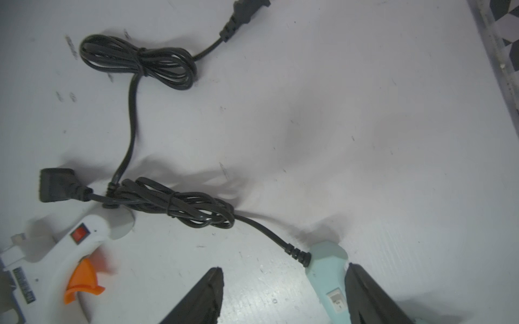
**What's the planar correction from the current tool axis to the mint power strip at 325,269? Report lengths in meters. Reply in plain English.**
The alignment correction needed for the mint power strip at 325,269 in the gripper's frame is 0.038 meters right and 0.036 meters down.

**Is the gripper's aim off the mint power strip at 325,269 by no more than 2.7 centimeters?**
No.

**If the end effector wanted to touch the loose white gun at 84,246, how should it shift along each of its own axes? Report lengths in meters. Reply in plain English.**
Using the gripper's own axes, the move from the fingertips to the loose white gun at 84,246 is 0.151 meters left, 0.030 meters down and 0.039 meters forward.

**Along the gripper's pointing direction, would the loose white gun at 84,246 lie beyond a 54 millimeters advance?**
No.

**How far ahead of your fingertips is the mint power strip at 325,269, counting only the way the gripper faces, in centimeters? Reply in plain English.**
In the gripper's forward direction, the gap from the tips to the mint power strip at 325,269 measures 2.7 centimeters.

